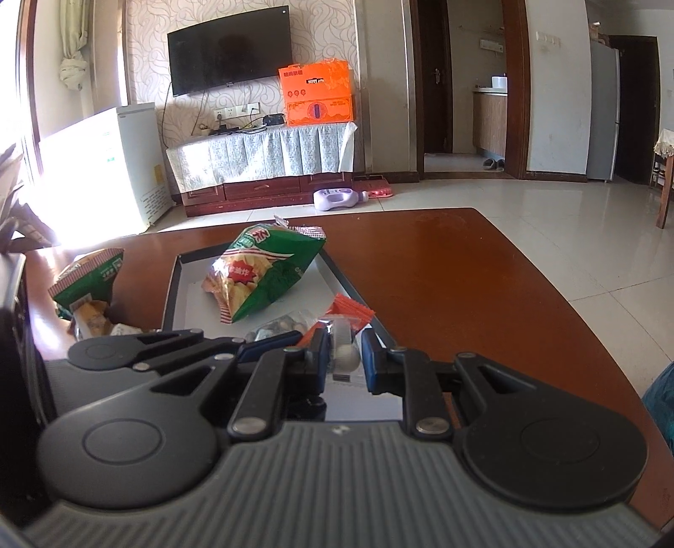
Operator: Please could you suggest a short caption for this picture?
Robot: Gripper over a tray of snack packets
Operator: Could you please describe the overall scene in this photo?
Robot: A dark gripper reaches over a glossy reddish-brown table in a home, with a tray holding snack packaging in front of it. Behind the table are a wall-mounted television, a low cabinet draped with a patterned cloth and a white chest-style appliance. A doorway and a pale tiled floor are visible to the right.
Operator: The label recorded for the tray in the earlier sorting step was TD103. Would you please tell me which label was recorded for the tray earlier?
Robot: TD103
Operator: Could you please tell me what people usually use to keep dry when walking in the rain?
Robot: An umbrella
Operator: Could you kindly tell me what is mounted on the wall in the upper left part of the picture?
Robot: A flat-screen television
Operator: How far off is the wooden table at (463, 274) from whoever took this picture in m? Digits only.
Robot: 0.35
